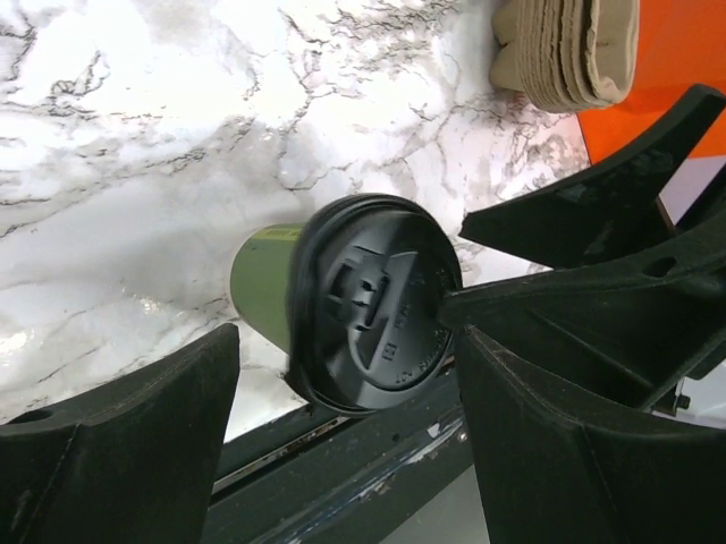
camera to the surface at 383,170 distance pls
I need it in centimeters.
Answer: Close to 32.5 centimeters.
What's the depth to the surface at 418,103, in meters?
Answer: Close to 0.338 meters.
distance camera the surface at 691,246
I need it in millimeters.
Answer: 134 millimeters, roughly.
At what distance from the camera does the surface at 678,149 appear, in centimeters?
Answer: Looks like 19.2 centimeters.
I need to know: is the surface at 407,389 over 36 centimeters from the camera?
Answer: No
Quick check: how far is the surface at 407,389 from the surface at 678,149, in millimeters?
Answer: Looks like 157 millimeters.
